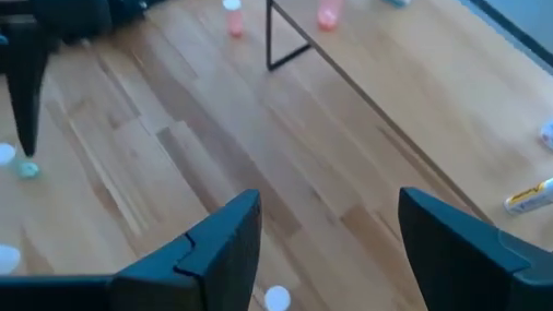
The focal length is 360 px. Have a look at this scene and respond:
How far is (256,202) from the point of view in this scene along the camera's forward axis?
0.097 meters

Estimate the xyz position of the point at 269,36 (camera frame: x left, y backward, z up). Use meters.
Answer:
(0.009, -0.491, 0.167)

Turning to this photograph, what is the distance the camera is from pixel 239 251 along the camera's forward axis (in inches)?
3.14

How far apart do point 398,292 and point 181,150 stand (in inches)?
13.47

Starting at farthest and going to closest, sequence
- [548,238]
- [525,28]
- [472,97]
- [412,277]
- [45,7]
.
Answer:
1. [525,28]
2. [412,277]
3. [472,97]
4. [548,238]
5. [45,7]

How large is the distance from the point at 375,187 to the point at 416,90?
6.42 inches

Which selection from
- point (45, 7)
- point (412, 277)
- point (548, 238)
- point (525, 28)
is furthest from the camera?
point (525, 28)

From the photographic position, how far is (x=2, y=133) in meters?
0.513

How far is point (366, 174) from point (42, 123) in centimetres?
46.5

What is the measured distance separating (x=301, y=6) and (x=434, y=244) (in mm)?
394

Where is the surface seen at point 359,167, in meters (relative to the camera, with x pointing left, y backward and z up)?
(-0.118, -0.498, -0.017)

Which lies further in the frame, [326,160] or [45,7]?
[326,160]

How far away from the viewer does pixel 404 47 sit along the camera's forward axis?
398 mm

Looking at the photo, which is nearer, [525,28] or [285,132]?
[285,132]

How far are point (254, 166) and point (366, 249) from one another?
187mm

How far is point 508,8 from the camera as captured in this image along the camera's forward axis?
1.766m

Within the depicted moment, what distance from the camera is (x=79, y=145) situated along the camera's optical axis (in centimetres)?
50.7

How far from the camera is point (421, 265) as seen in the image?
90mm

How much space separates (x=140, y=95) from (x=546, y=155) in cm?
52.9

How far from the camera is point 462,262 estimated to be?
0.070 m

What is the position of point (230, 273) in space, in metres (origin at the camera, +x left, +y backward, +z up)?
(0.009, -0.073, -0.024)

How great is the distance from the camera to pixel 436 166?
1.115ft
